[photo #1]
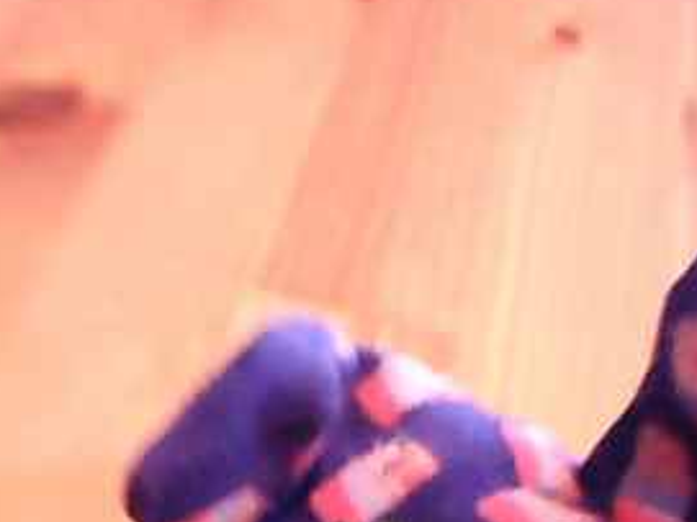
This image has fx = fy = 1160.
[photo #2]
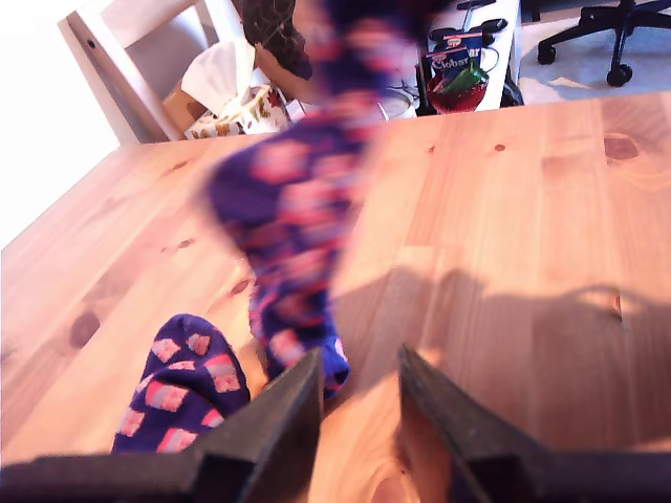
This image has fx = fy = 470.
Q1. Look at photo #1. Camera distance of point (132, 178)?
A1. 28.3 cm

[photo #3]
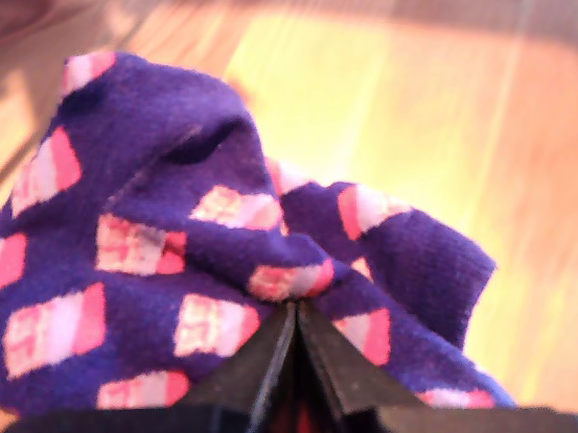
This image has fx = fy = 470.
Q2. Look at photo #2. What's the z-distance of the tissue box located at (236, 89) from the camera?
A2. 68.7 cm

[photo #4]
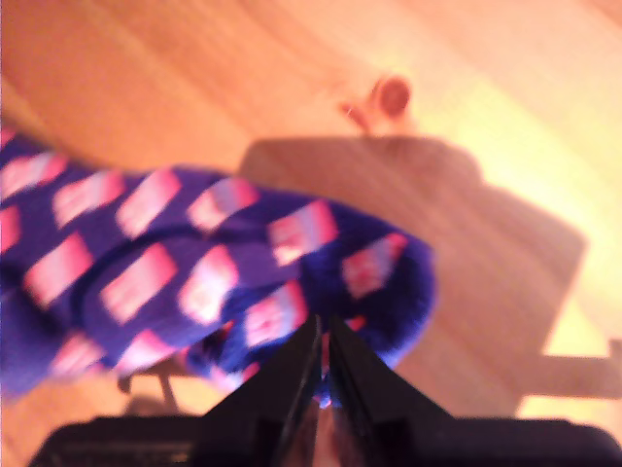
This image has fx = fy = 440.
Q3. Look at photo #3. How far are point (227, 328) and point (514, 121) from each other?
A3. 11.5 cm

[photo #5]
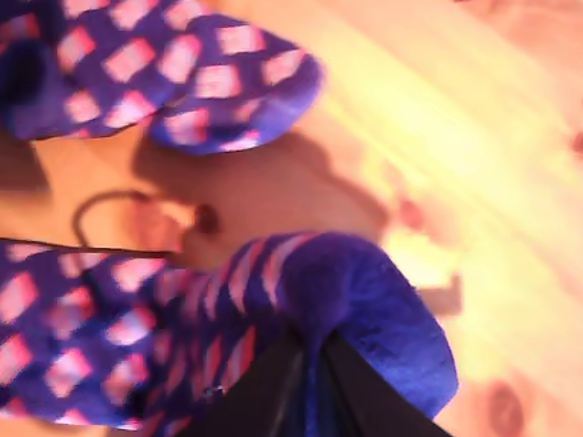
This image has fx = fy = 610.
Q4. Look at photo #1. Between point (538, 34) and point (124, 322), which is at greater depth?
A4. point (538, 34)

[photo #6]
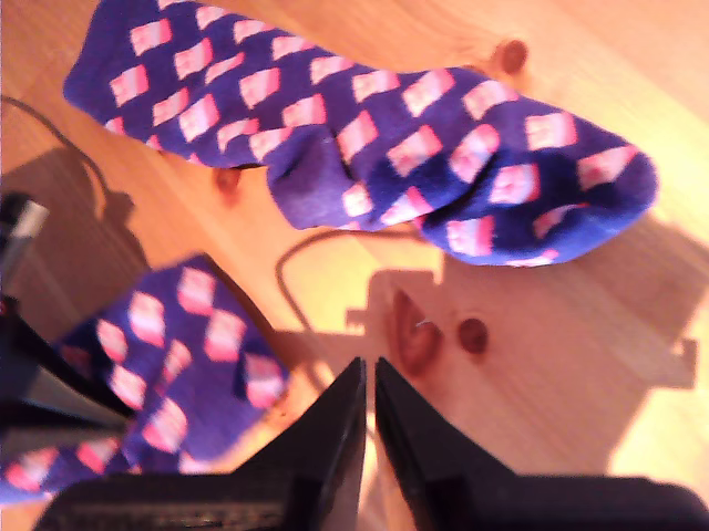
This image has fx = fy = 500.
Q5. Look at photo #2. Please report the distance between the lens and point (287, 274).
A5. 21.7 cm

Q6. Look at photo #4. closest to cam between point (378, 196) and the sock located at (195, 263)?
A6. the sock located at (195, 263)

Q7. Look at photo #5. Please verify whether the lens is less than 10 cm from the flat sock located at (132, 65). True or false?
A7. false

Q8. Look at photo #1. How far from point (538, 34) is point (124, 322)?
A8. 16.4 cm

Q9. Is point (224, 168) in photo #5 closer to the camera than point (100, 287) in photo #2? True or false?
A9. true

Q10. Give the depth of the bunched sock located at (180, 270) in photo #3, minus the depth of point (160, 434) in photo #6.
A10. -12.8 cm

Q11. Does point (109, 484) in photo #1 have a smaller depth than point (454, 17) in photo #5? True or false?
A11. true

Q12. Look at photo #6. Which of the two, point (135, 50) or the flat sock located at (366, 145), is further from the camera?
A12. point (135, 50)

